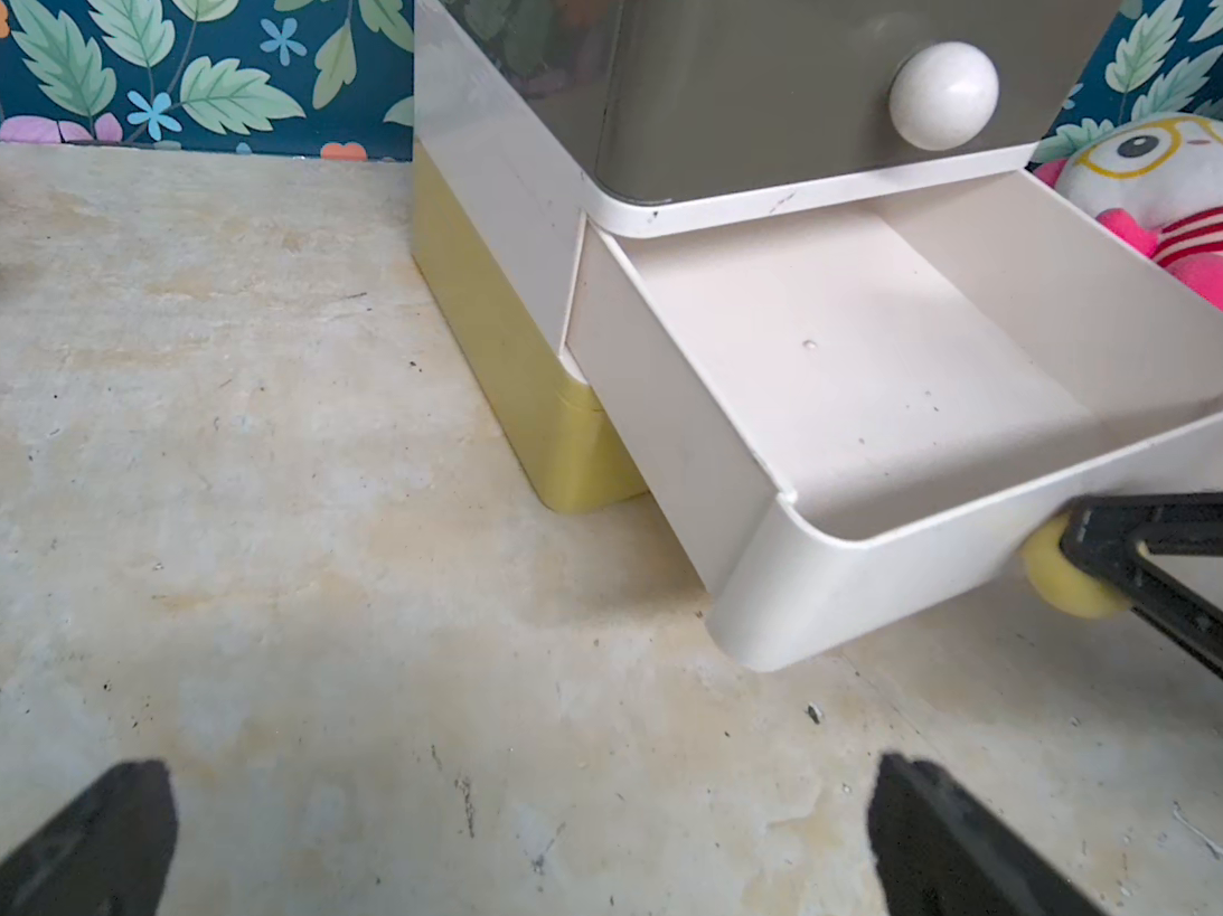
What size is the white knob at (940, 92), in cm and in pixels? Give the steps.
Actual size: about 2.9 cm
Edges: (908, 60), (979, 131)
Apparent size = sqrt((979 - 908)^2 + (131 - 60)^2) = 100 px
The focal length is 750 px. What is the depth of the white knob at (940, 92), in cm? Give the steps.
Depth = focal length * actual size / apparent size = 750 * 2.9 / 100 = 21.8 cm
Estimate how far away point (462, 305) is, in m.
0.37
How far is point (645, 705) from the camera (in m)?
0.27
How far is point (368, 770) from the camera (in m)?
0.25
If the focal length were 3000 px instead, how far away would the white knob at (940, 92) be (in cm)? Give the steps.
Depth = focal length * actual size / apparent size = 3000 * 2.9 / 100 = 87.0 cm
